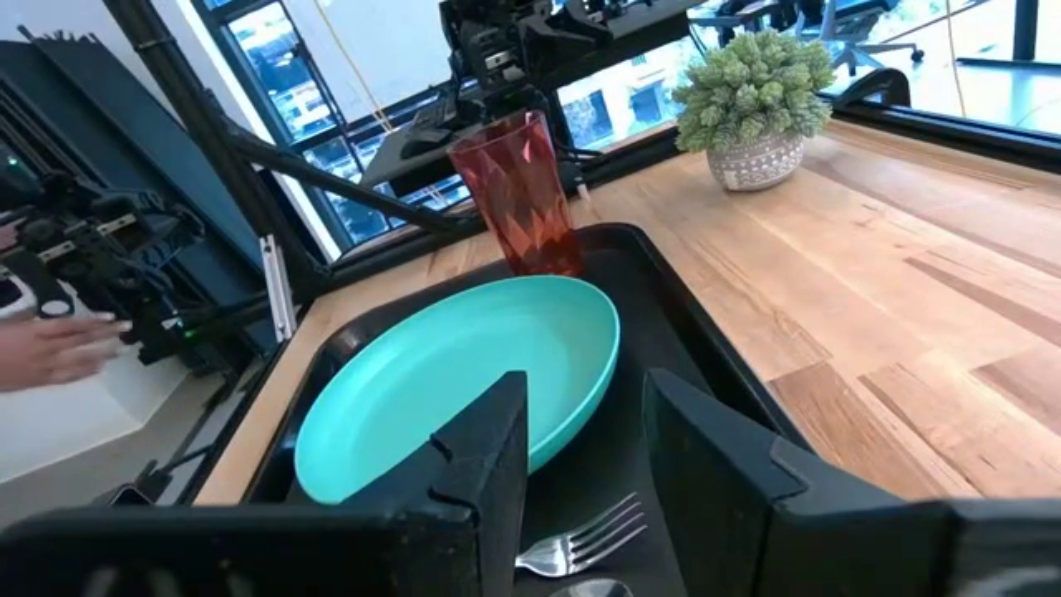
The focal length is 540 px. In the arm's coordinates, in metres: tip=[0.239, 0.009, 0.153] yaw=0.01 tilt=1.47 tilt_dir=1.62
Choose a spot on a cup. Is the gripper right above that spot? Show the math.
Cup: pixel (503, 158)
Going straight down, the gripper lands: below the image
Gap right in the image ≈ -0.050 m
Gap up in the image ≈ 0.369 m
Image right, in the arm's axes = (cos(yaw), sin(yaw)) = (cos(0.01), sin(0.01)) = (1.000, 0.010)
Image up, in the arm's axes = (-sin(yaw), cos(yaw)) = (-0.010, 1.000)
Move = gap right × image right + gap up × image up = -0.050 × (1.000, 0.010) + 0.369 × (-0.010, 1.000) = (-0.054, 0.368) m
Goal = tip + move = (0.239, 0.009) + (-0.054, 0.368) = (0.185, 0.377) m
Length of the move = √((-0.054)² + 0.368²) = 0.372 m
Lined up (within 0.02 m)? 0.372 ≥ 0.02, so no
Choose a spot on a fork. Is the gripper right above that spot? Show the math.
Fork: pixel (572, 549)
Going straight down, the gripper lands: below the image
Gap right in the image ≈ -0.055 m
Gap up in the image ≈ 0.102 m
Image right, in the arm's axes = (cos(yaw), sin(yaw)) = (cos(0.01), sin(0.01)) = (1.000, 0.010)
Image up, in the arm's axes = (-sin(yaw), cos(yaw)) = (-0.010, 1.000)
Move = gap right × image right + gap up × image up = -0.055 × (1.000, 0.010) + 0.102 × (-0.010, 1.000) = (-0.056, 0.101) m
Goal = tip + move = (0.239, 0.009) + (-0.056, 0.101) = (0.183, 0.110) m
Length of the move = √((-0.056)² + 0.101²) = 0.115 m
Lined up (within 0.02 m)? 0.115 ≥ 0.02, so no
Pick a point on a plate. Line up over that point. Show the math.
Plate: pixel (532, 324)
Going straight down, the gripper lands: below the image
Gap right in the image ≈ -0.072 m
Gap up in the image ≈ 0.315 m
Image right, in the arm's axes = (cos(yaw), sin(yaw)) = (cos(0.01), sin(0.01)) = (1.000, 0.010)
Image up, in the arm's axes = (-sin(yaw), cos(yaw)) = (-0.010, 1.000)
Move = gap right × image right + gap up × image up = -0.072 × (1.000, 0.010) + 0.315 × (-0.010, 1.000) = (-0.075, 0.314) m
Goal = tip + move = (0.239, 0.009) + (-0.075, 0.314) = (0.164, 0.323) m
Length of the move = √((-0.075)² + 0.314²) = 0.323 m
Lined up before moving (within 0.02 m)? 0.323 ≥ 0.02, so no
